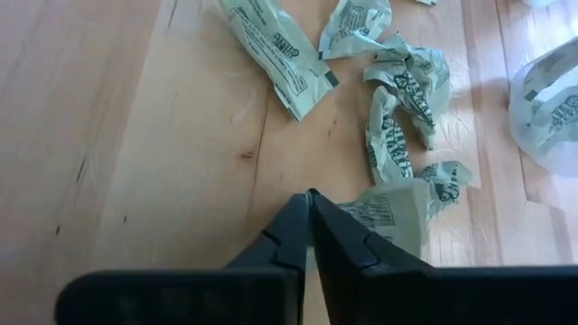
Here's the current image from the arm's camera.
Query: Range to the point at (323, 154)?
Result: 12.1 cm
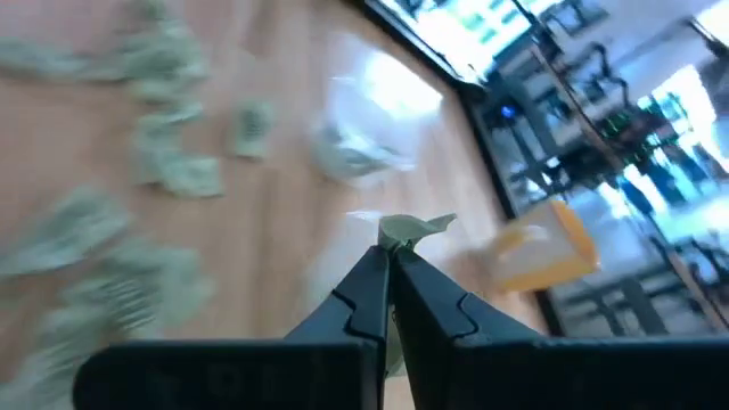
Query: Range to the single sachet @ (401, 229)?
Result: 11.0 cm
